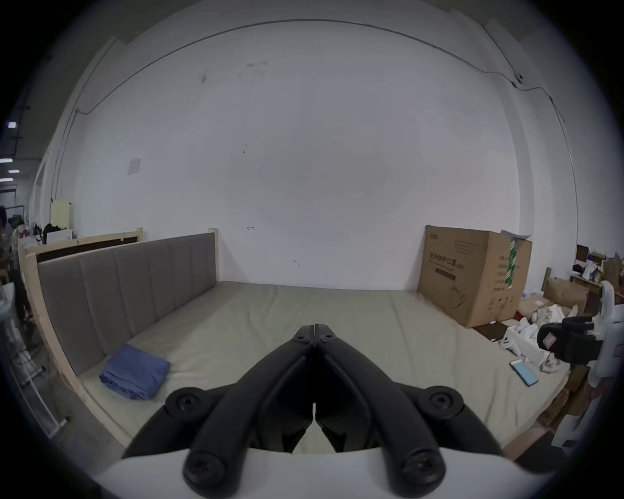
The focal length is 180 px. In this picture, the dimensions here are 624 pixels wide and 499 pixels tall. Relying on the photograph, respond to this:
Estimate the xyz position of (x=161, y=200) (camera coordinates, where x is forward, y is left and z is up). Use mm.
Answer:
(1173, 1259, 412)

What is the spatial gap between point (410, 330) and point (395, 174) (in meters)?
1.00

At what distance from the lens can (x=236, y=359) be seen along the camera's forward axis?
502 millimetres

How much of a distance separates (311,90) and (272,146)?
22.22 inches

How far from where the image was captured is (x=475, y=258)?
0.69 metres

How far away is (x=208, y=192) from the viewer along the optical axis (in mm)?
1174

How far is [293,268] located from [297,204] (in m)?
0.43

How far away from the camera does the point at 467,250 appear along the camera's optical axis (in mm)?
752

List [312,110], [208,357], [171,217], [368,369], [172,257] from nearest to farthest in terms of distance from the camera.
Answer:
1. [368,369]
2. [208,357]
3. [172,257]
4. [312,110]
5. [171,217]

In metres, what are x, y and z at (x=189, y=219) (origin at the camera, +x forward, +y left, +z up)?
(1.203, 0.933, 0.237)

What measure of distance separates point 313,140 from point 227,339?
1.25 metres

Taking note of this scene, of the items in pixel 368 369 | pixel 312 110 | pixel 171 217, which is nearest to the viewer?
pixel 368 369

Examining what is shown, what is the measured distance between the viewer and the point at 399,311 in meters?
0.91

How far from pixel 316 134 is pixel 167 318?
1394mm

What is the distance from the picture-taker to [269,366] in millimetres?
67

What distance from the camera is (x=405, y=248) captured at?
122.2cm

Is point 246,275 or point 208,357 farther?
point 246,275

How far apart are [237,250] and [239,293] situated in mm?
329

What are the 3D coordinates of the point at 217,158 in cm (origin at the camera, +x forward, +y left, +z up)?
(113.5, 69.3, 67.0)

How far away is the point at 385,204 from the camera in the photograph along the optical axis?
46.43 inches

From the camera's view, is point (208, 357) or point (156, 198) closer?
point (208, 357)

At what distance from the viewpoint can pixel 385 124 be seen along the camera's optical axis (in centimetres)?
108.4

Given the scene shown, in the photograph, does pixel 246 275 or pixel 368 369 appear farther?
pixel 246 275
